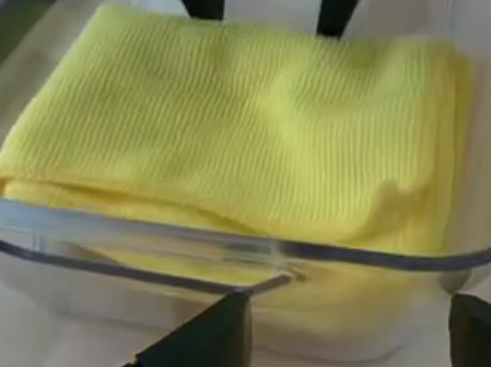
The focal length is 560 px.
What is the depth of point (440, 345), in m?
0.19
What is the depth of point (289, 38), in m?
0.19
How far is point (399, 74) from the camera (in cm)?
17.4
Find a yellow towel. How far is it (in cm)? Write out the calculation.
Location: (244, 129)
Endpoints: (33, 100), (461, 152)
Size in the image = √((461 - 33)² + (152 - 100)²) = 431 px
Actual size ≈ 14.0 cm
Distance from the camera = focal length · actual size / size in the image = 560 · 14.0 / 431 = 18.2 cm
